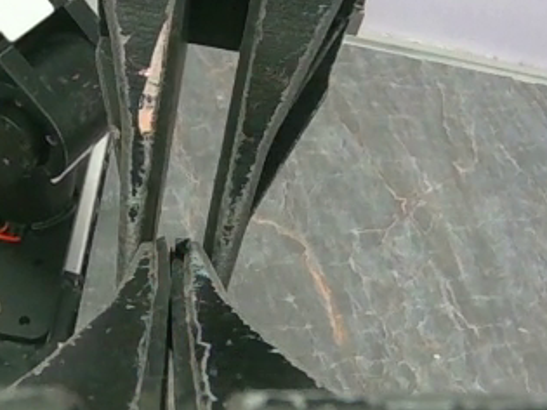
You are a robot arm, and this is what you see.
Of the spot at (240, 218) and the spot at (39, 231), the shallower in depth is the spot at (240, 218).
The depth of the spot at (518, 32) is 0.76 metres.
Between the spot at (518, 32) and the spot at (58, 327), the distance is 0.55 metres.
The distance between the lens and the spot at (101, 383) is 0.08 metres.
